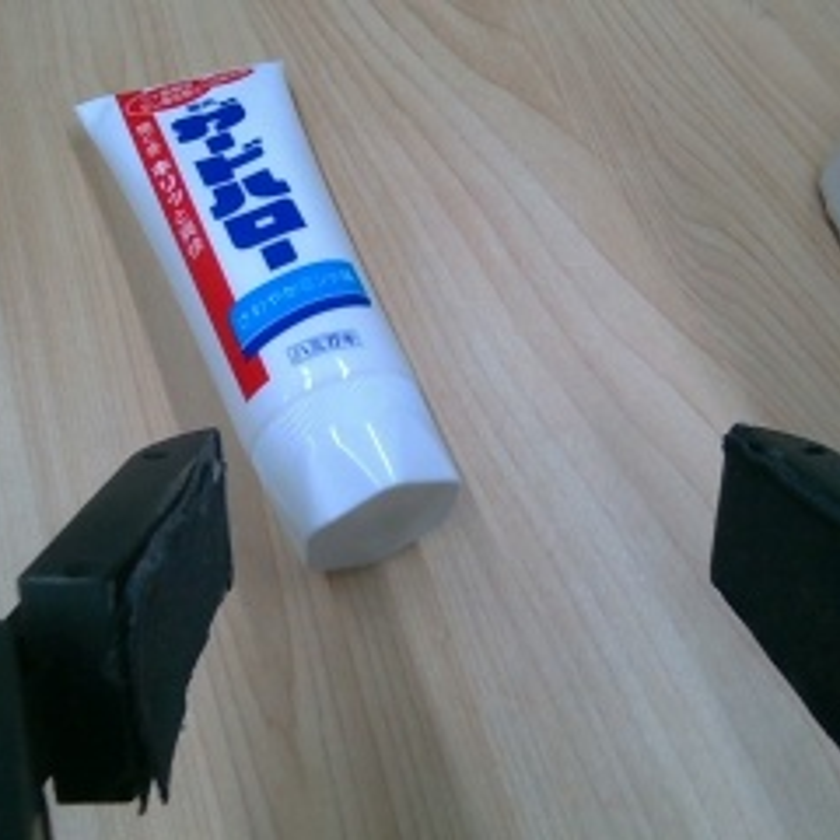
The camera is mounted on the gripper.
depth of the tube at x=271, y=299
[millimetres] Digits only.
159
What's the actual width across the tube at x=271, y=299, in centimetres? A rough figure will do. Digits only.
4
